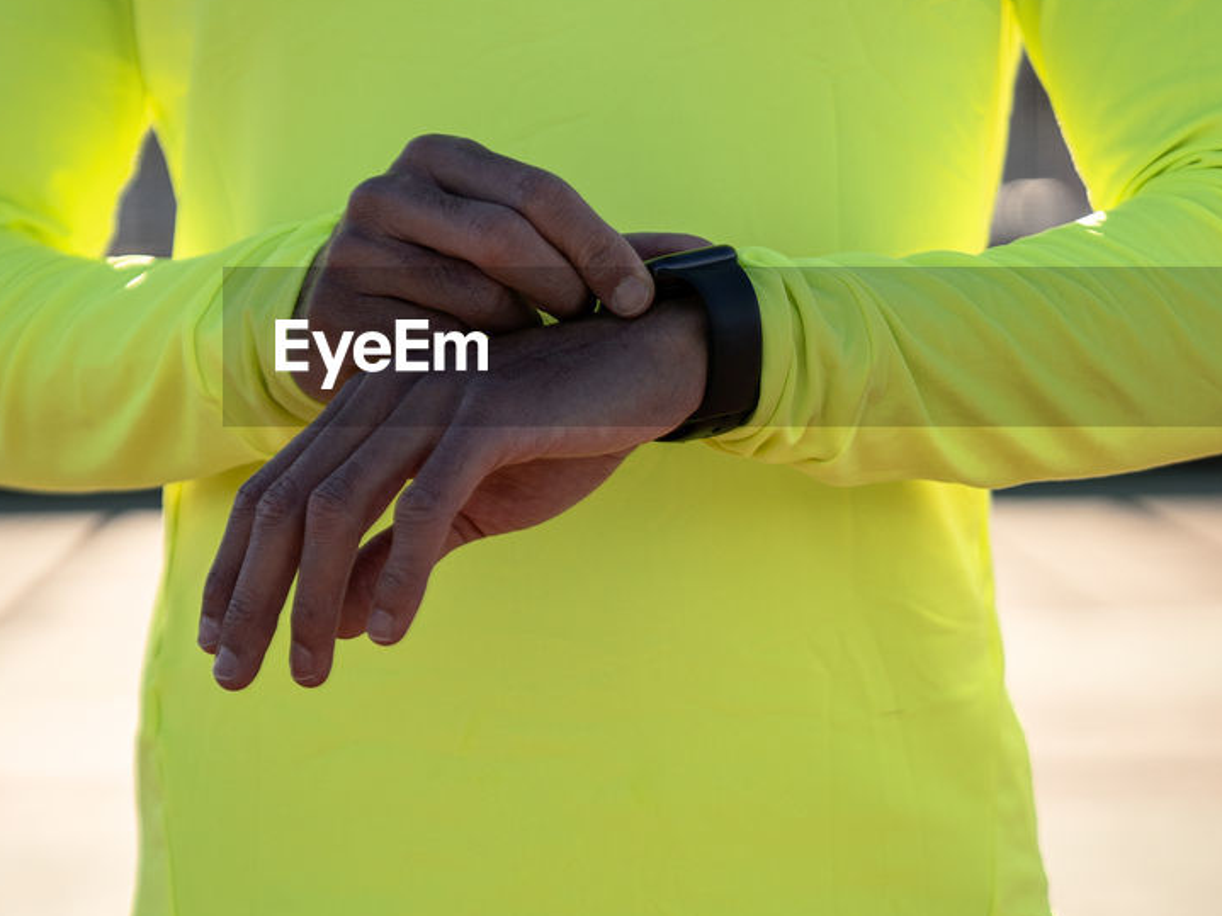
Input: What's the depth of the black smartwatch in this frame?
Output: The depth is 867 mm.
Input: Can you estimate how wide the black smartwatch actually is?
Output: About 36 mm.
